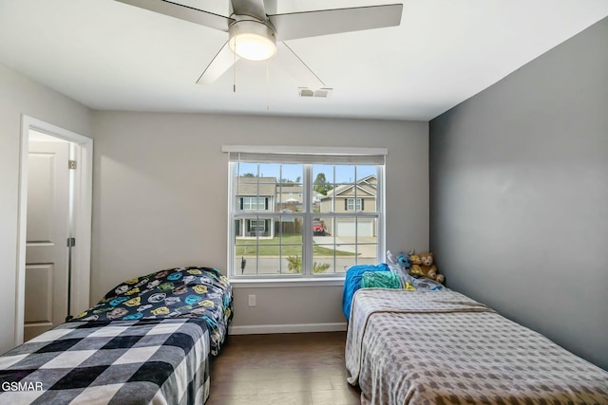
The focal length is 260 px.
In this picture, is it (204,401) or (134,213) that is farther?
(134,213)

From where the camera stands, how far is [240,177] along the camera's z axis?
2951mm

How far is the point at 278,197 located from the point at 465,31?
7.01ft

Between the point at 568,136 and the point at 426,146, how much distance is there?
1529mm

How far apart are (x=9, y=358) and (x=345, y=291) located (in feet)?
7.68

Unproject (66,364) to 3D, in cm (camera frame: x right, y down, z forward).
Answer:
(-119, 81, 130)

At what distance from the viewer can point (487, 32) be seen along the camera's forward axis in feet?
4.89

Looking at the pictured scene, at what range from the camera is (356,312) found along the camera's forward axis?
215cm

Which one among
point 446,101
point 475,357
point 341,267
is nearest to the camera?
point 475,357

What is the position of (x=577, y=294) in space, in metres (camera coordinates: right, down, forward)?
(1.55, 0.52, 1.48)

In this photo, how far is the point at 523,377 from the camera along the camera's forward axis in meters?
1.21

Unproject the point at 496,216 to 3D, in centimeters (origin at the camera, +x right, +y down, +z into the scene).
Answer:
(153, 11, 208)

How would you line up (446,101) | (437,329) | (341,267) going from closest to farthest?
(437,329)
(446,101)
(341,267)

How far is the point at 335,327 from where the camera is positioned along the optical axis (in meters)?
2.87

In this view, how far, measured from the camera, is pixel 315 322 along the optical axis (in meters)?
2.86

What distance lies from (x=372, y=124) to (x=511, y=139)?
53.7 inches

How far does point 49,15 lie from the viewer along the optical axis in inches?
54.7

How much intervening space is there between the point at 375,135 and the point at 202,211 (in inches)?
82.8

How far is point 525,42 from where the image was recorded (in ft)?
5.15

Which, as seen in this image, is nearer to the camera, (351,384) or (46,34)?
(46,34)

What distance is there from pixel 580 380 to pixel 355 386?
1308 millimetres

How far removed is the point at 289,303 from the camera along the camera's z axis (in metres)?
2.84

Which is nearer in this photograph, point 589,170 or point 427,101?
point 589,170
